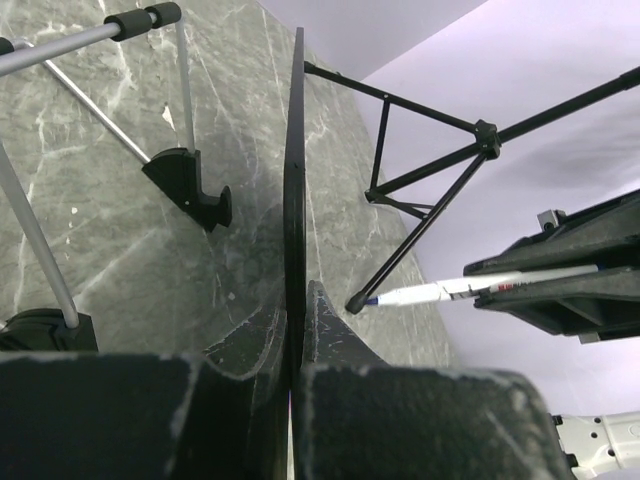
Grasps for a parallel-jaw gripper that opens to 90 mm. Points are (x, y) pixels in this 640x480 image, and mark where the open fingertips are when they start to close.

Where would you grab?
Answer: [[160, 146], [183, 136]]

